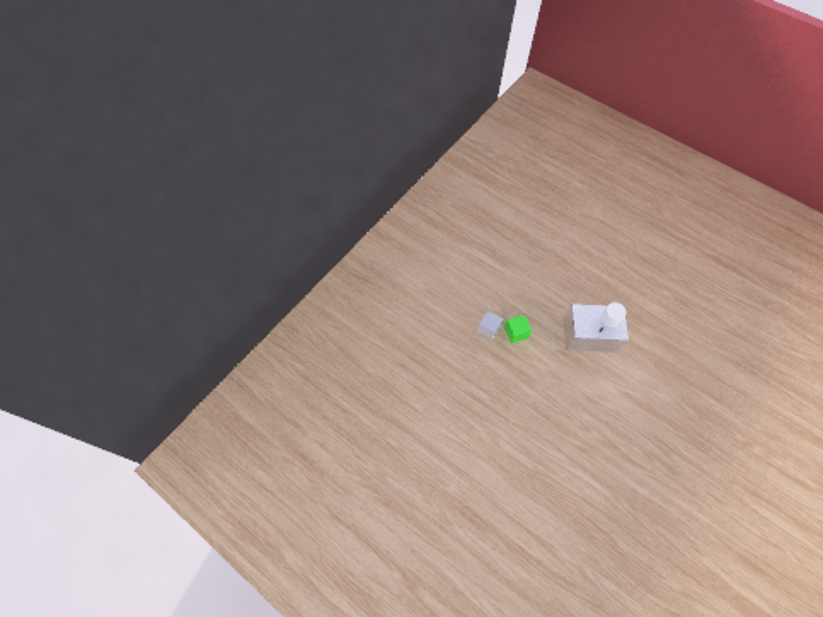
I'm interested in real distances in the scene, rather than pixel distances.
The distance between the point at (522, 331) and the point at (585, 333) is 10cm.
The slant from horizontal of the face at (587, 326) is 0 deg.
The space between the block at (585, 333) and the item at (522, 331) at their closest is 6cm.
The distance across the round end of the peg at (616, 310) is 3cm.
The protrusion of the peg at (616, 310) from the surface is 3cm.
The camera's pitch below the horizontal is 63 deg.
